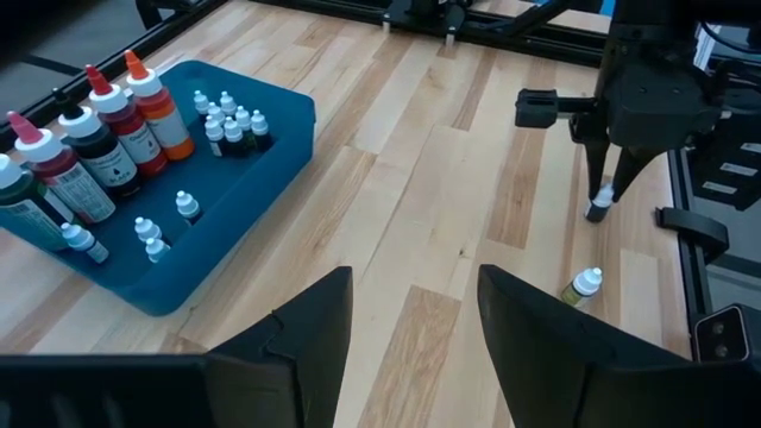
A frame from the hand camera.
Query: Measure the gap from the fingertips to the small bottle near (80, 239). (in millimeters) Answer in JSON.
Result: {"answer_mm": 346}
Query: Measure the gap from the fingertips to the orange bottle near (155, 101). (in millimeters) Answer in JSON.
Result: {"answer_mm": 384}
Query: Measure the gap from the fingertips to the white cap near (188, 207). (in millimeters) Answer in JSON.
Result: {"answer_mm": 308}
